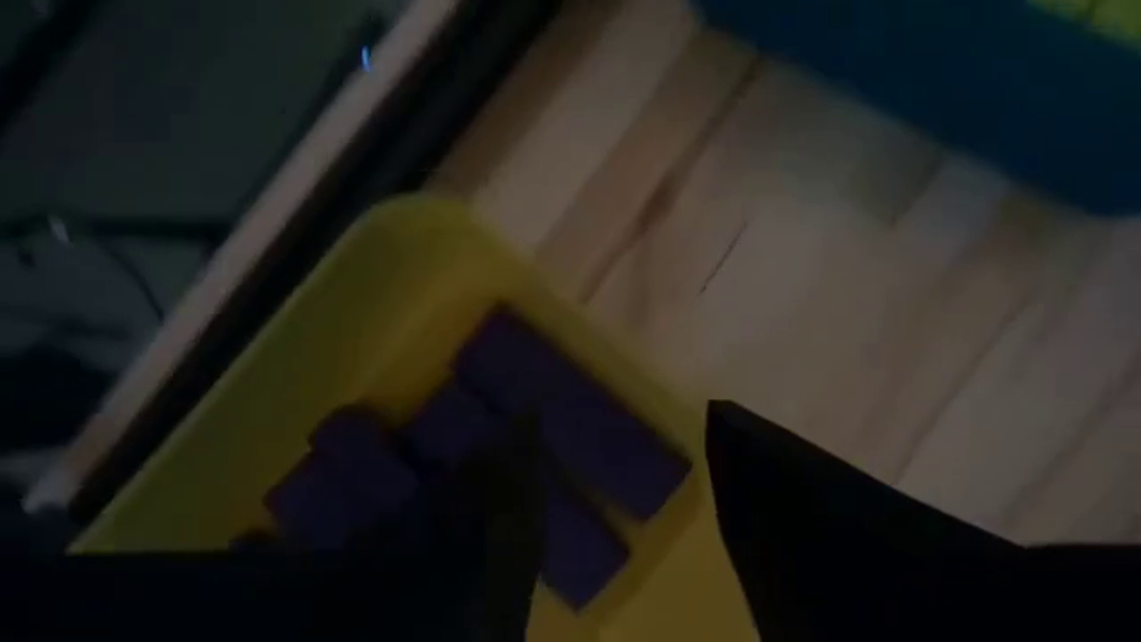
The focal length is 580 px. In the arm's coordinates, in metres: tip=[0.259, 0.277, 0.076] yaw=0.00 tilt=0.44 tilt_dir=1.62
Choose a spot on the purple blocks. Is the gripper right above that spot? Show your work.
Purple blocks: at (569, 434)
Spot straight below the gripper: (616, 411)
Gap right in the image ≈ -0.012 m
Gap up in the image ≈ -0.006 m
Image right, in the arm's axes = (cos(yaw), sin(yaw)) = (cos(0.00), sin(0.00)) = (1.000, 0.000)
Image up, in the arm's axes = (-sin(yaw), cos(yaw)) = (0.000, 1.000)
Move = gap right × image right + gap up × image up = -0.012 × (1.000, 0.000) + (-0.006) × (0.000, 1.000) = (-0.012, -0.006) m
Goal = tip + move = (0.259, 0.277) + (-0.012, -0.006) = (0.247, 0.271) m
Distance to move = √((-0.012)² + (-0.006)²) = 0.013 m
Lined up (within 0.02 m)? 0.013 < 0.02, so yes
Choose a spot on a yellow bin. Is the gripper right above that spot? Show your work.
Yellow bin: at (321, 339)
Spot straight below the gripper: (616, 411)
Gap right in the image ≈ -0.086 m
Gap up in the image ≈ 0.020 m
Image right, in the arm's axes = (cos(yaw), sin(yaw)) = (cos(0.00), sin(0.00)) = (1.000, 0.000)
Image up, in the arm's axes = (-sin(yaw), cos(yaw)) = (0.000, 1.000)
Move = gap right × image right + gap up × image up = -0.086 × (1.000, 0.000) + 0.020 × (0.000, 1.000) = (-0.086, 0.020) m
Goal = tip + move = (0.259, 0.277) + (-0.086, 0.020) = (0.173, 0.297) m
Distance to move = √((-0.086)² + 0.020²) = 0.088 m
Lined up (within 0.02 m)? 0.088 ≥ 0.02, so no
